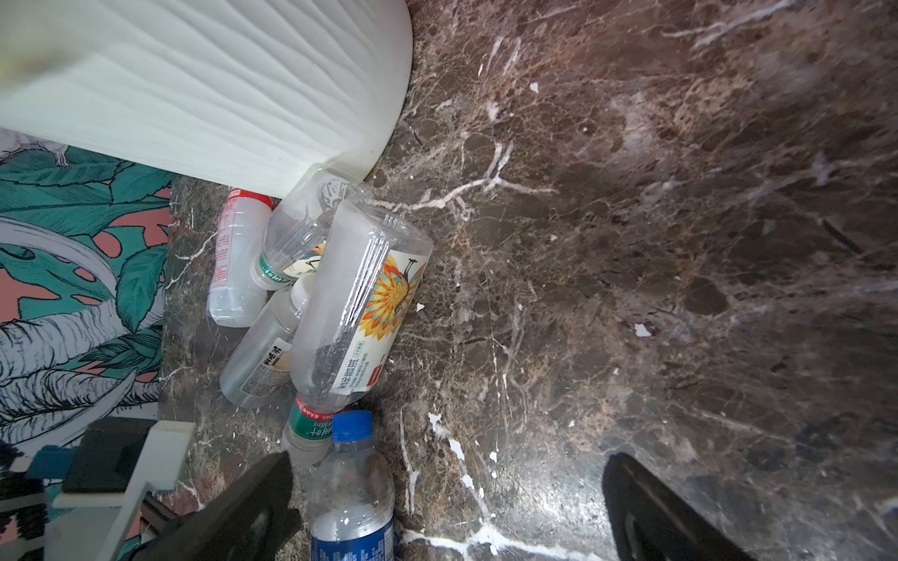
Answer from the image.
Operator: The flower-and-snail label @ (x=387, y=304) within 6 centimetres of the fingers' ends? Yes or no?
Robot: No
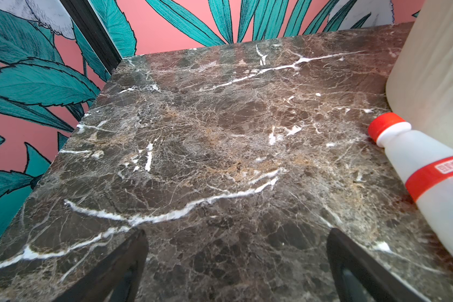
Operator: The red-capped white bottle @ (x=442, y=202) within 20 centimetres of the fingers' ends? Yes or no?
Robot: Yes
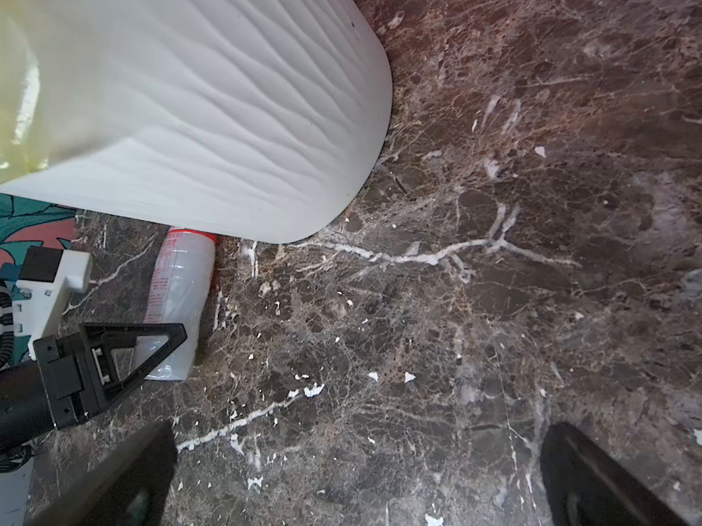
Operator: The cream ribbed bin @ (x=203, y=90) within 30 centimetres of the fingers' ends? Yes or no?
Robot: Yes
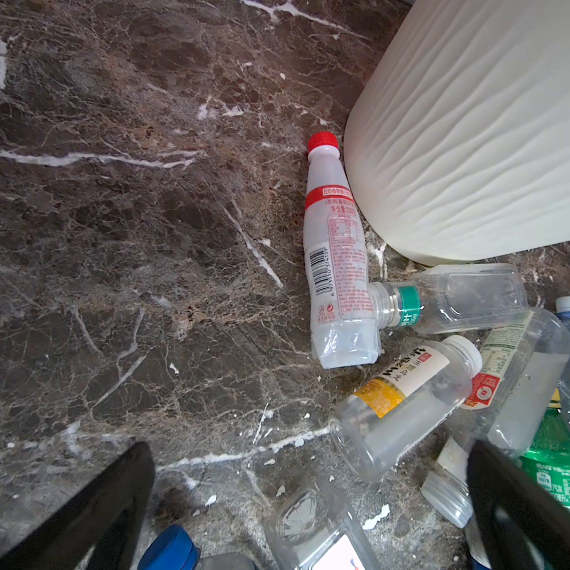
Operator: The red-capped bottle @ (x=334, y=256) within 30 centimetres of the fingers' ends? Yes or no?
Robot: Yes
